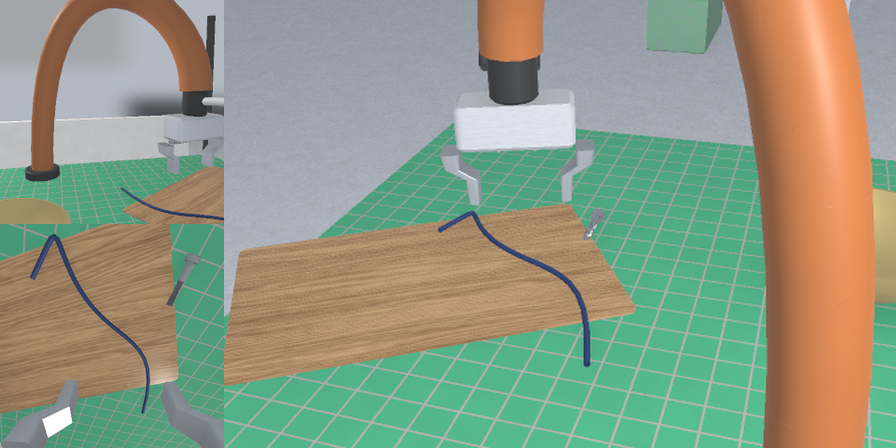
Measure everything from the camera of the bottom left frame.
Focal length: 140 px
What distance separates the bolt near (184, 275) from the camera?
16.0 centimeters
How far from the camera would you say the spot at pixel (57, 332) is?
19.7 centimeters
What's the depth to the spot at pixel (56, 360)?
22.0 centimeters
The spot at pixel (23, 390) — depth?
24.7 centimeters
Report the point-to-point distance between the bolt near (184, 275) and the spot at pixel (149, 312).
5.5 centimeters
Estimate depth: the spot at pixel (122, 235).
14.9 centimeters
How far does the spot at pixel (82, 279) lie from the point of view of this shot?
16.7 centimeters
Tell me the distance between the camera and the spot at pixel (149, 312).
18.9 centimeters
